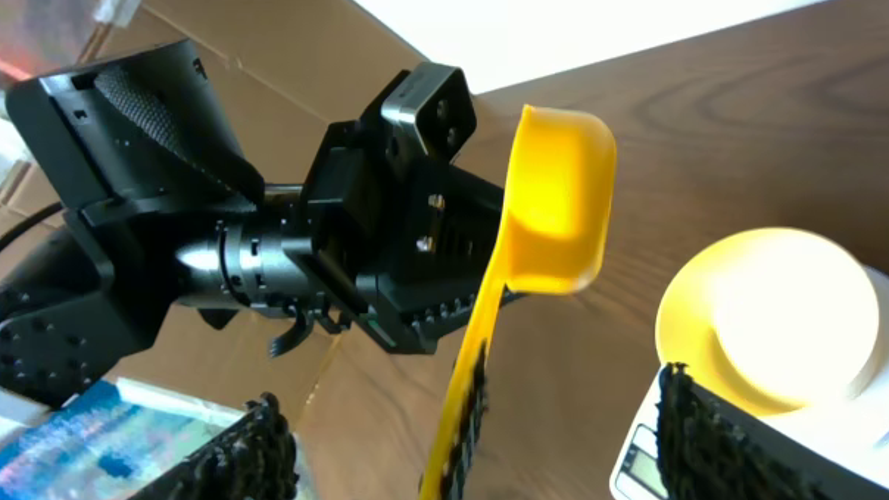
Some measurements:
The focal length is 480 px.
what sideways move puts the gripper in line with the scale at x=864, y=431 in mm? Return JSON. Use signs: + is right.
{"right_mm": 218}

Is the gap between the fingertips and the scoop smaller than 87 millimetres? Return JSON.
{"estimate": true}

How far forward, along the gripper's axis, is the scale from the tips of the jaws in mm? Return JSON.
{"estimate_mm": 122}

